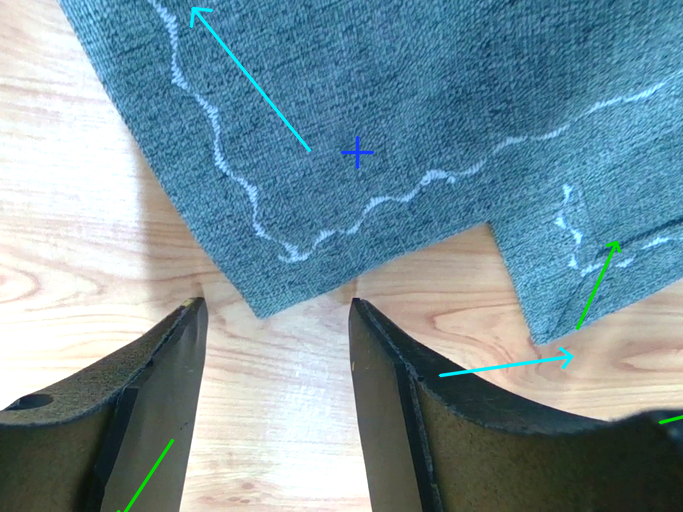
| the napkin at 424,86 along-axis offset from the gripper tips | 2.5 cm |
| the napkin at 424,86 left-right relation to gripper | right |
